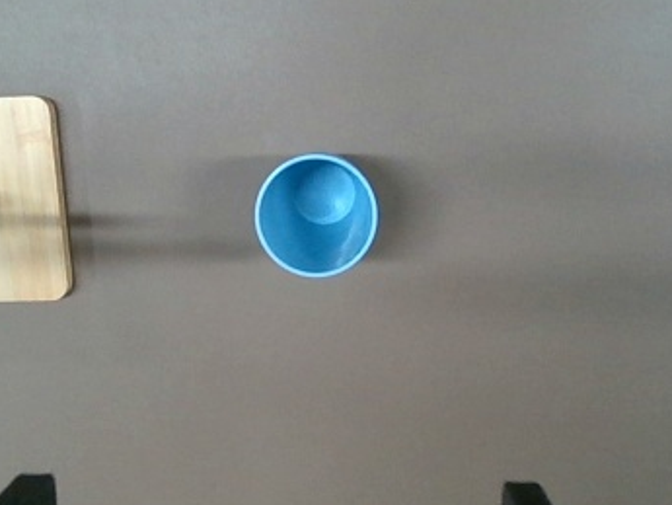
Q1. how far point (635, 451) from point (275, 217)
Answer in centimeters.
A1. 35.3 cm

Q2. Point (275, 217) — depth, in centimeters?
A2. 54.0 cm

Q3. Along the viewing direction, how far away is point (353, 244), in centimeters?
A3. 52.0 cm

